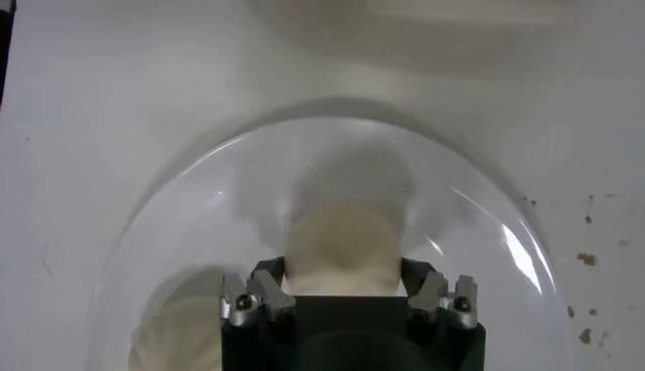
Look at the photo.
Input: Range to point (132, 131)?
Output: 24.8 centimetres.
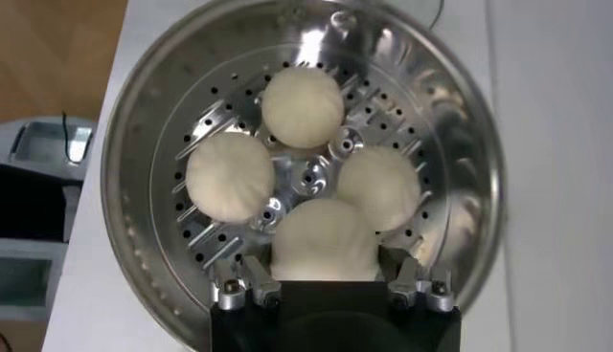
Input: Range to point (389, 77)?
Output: 32.4 centimetres.
